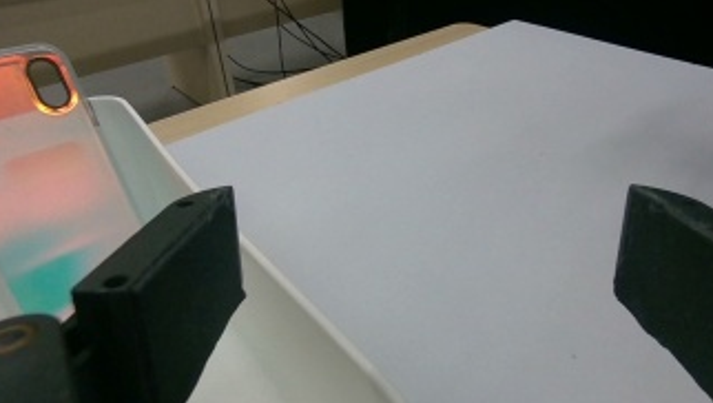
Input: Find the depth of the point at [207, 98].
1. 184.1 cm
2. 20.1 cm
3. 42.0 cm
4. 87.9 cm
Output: 1
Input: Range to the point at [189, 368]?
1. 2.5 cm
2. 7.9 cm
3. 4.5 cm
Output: 2
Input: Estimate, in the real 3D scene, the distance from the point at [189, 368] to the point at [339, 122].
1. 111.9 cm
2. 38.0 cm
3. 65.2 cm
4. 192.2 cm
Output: 2
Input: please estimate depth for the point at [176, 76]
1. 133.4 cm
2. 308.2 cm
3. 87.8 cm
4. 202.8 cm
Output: 4
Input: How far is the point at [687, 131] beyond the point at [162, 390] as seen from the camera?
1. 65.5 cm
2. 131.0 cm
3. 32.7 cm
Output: 3
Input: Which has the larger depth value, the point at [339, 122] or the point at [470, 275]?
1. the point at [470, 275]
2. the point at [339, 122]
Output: 2
